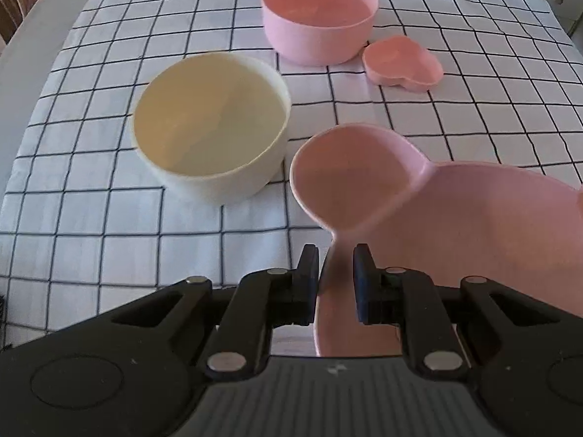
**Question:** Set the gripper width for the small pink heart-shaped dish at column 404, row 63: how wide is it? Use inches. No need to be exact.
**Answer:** 3 inches

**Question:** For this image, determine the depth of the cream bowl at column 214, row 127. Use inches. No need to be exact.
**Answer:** 11 inches

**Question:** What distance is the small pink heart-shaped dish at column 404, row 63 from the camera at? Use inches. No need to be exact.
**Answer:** 13 inches

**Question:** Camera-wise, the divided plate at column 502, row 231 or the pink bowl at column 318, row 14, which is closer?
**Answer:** the divided plate

